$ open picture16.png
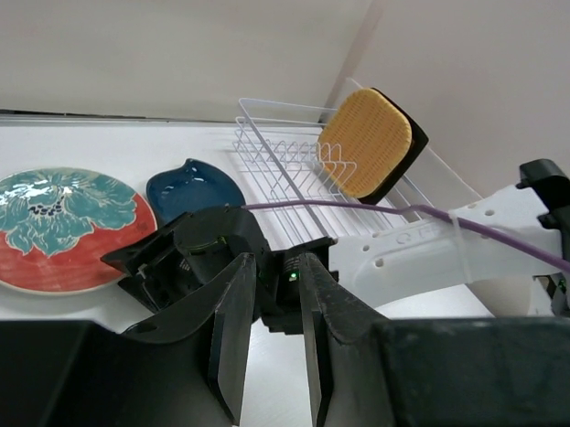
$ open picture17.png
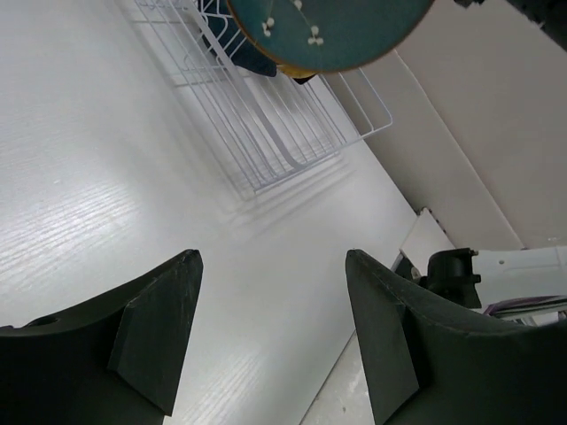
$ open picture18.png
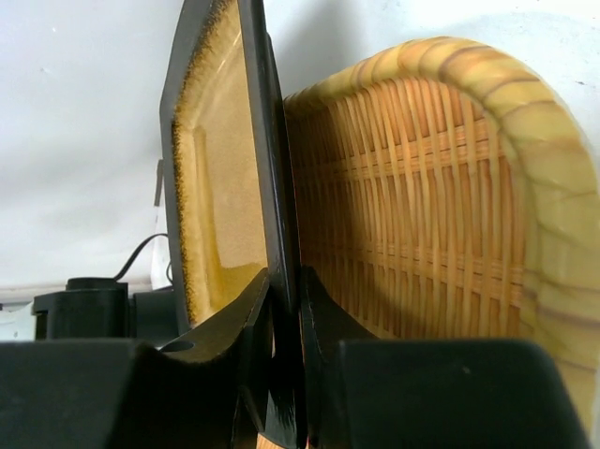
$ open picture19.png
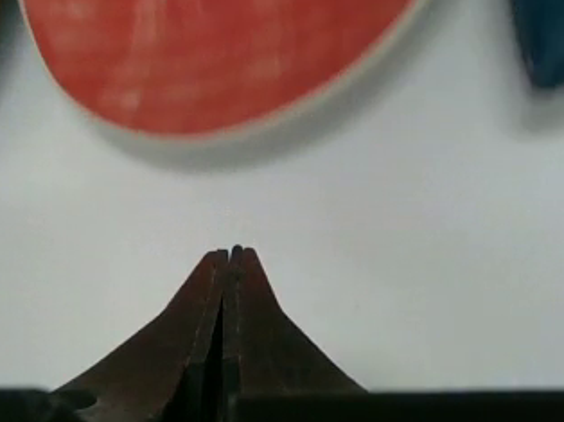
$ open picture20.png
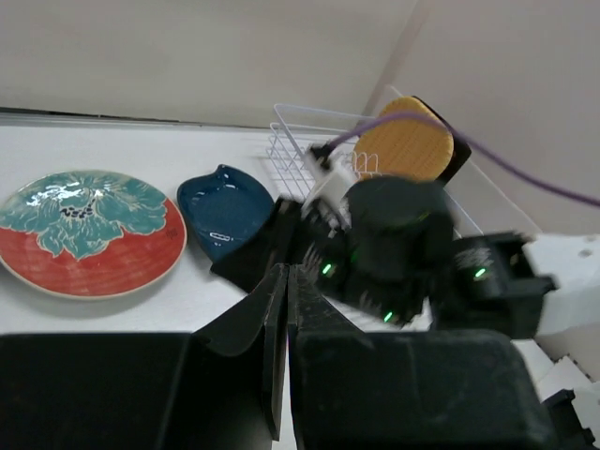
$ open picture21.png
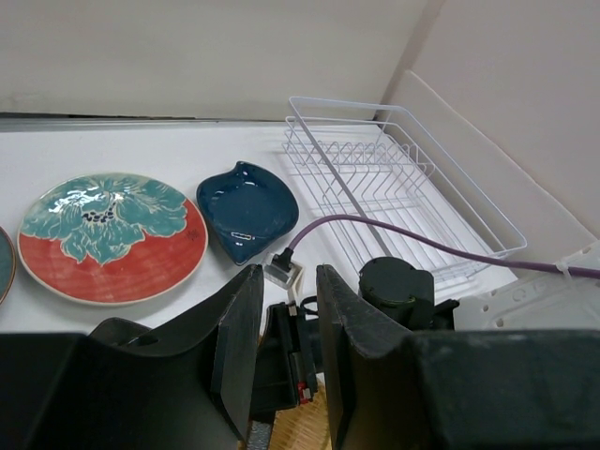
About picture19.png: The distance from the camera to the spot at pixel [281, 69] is twenty-six centimetres.
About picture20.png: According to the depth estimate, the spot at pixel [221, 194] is sixty-one centimetres from the camera.
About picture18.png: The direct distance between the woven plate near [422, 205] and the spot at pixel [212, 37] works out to thirteen centimetres.
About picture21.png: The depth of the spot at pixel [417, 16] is eighty-three centimetres.
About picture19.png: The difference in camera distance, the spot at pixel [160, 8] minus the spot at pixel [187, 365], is twenty-one centimetres.
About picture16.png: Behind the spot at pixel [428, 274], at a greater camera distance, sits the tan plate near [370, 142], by forty-three centimetres.
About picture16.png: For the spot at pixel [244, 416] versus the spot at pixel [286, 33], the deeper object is the spot at pixel [286, 33].
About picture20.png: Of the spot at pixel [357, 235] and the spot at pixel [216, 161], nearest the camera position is the spot at pixel [357, 235].
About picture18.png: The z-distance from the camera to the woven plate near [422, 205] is eleven centimetres.
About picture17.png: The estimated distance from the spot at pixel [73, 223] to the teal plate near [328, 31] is thirty-one centimetres.
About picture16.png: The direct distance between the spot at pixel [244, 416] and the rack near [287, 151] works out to fifty-nine centimetres.
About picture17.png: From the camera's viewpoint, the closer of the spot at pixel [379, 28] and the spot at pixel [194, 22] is the spot at pixel [379, 28].
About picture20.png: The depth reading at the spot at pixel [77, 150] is fifty-seven centimetres.
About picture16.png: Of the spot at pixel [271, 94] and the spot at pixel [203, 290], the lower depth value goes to the spot at pixel [203, 290].
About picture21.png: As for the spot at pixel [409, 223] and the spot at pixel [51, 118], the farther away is the spot at pixel [409, 223].
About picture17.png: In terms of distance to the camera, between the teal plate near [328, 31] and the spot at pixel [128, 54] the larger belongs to the spot at pixel [128, 54].
